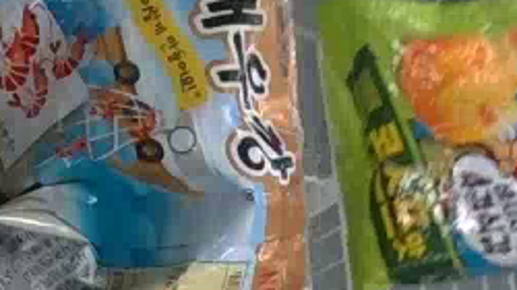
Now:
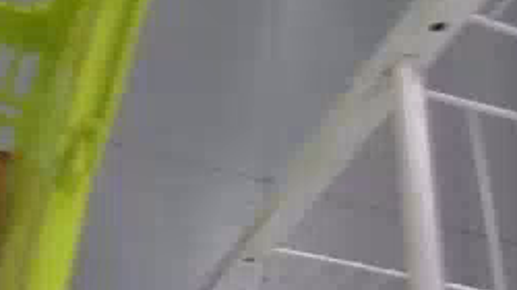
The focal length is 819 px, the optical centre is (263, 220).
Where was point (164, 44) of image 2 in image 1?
out of view
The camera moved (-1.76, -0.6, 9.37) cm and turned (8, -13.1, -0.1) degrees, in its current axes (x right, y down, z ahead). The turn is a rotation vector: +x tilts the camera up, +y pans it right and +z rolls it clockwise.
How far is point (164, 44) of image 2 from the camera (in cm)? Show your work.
Match in image 1: out of view, so can't triangulate
Depth ≈ 151.0 cm
